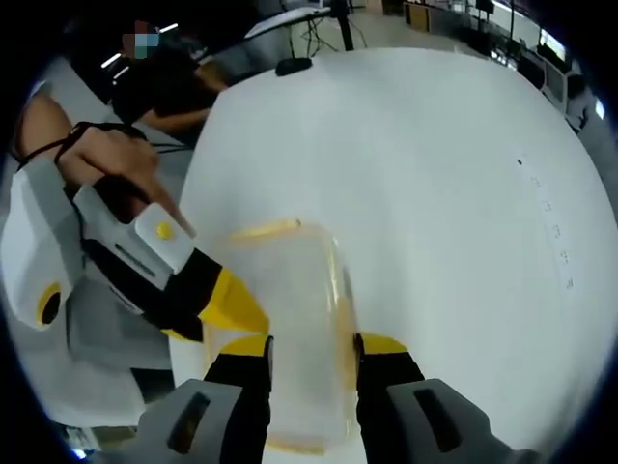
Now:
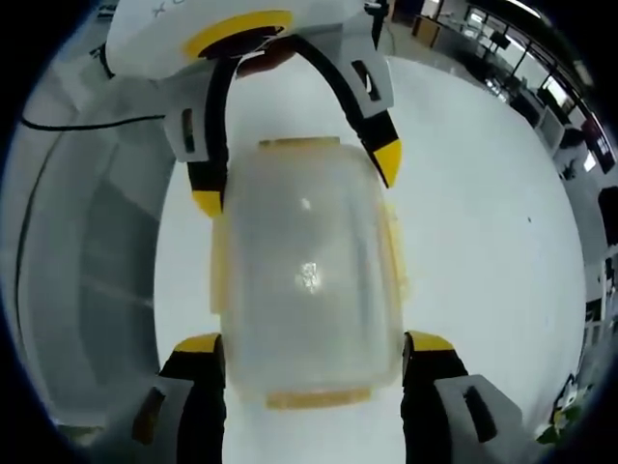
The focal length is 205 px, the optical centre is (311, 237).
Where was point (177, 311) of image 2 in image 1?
hidden
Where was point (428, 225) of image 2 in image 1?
[367, 183]
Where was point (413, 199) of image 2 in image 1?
[352, 165]
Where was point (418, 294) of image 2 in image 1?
[356, 245]
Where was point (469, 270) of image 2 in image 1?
[424, 218]
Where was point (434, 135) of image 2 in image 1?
[384, 107]
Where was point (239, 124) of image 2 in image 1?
[225, 145]
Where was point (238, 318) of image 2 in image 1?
hidden
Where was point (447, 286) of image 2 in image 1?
[392, 236]
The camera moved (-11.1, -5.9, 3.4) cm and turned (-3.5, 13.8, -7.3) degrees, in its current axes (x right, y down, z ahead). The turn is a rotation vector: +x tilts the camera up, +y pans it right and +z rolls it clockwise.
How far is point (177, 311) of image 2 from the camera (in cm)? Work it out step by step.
Same point in image 1: hidden, so can't triangulate
Depth ≈ 16.7 cm
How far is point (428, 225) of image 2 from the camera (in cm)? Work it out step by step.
Same point in image 1: (367, 183)
Lens distortion: too large to triangulate
Depth ≈ 20.0 cm
